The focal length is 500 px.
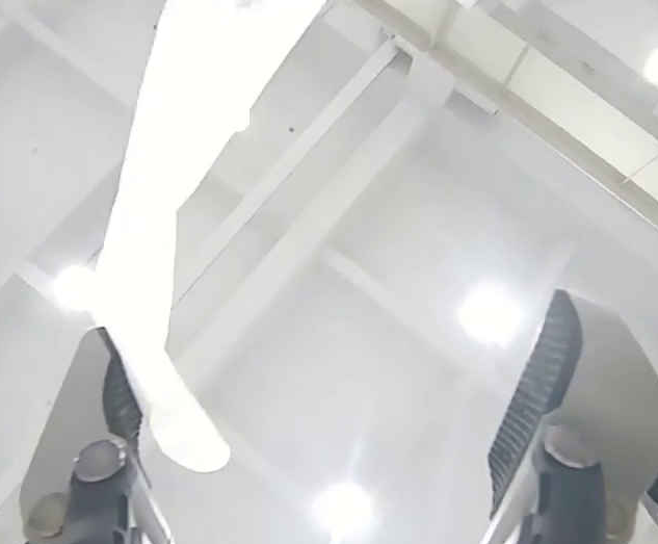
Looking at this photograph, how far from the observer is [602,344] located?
9.1 centimetres

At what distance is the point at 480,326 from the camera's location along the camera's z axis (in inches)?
147.75

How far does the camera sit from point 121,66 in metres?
4.52

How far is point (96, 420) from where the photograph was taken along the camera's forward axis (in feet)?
0.31

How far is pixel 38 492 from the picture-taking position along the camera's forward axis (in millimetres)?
84

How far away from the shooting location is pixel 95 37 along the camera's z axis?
457.5cm

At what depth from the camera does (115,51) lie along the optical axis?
4546mm

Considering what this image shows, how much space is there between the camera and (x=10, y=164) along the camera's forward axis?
4.35 m

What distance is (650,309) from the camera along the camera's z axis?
3660 mm

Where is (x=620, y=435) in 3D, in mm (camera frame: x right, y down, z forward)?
(49, 28, 80)
